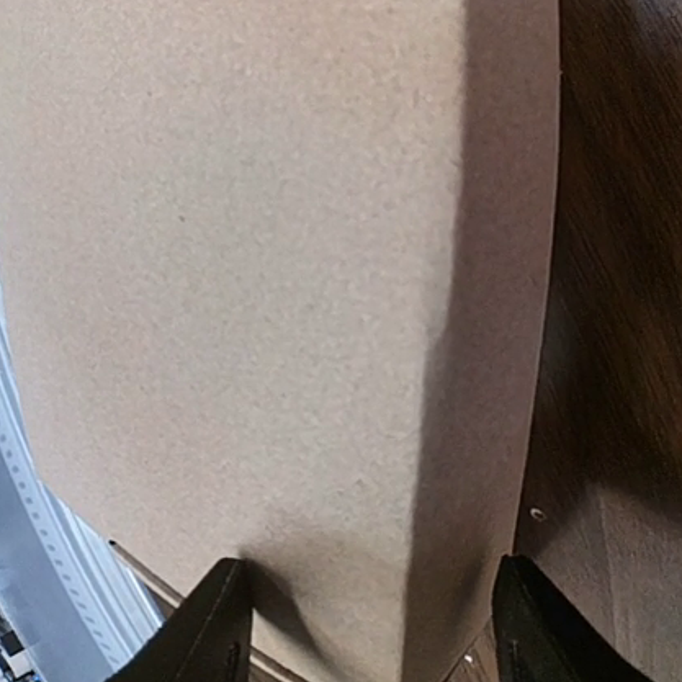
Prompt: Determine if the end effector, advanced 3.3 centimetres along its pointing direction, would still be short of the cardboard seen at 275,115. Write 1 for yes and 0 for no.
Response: 0

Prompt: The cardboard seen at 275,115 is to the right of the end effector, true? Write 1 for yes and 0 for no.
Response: 0

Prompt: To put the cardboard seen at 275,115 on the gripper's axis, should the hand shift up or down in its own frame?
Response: up

